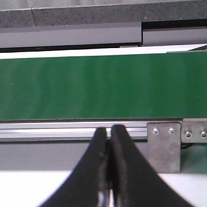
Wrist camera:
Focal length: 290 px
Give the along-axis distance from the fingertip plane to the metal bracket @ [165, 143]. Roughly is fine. around 6 inches
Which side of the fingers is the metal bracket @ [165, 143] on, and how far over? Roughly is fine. right 2 inches
